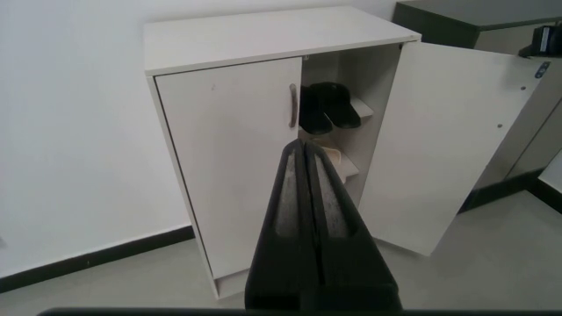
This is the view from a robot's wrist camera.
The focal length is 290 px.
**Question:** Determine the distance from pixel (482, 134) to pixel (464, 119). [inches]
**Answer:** My estimate is 1.9 in.

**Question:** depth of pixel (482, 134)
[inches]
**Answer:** It's roughly 23.0 in from the lens.

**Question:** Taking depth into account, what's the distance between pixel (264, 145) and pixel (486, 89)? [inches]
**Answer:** I'd say 16.7 in.

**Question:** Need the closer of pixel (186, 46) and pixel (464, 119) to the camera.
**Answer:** Looks like pixel (186, 46).

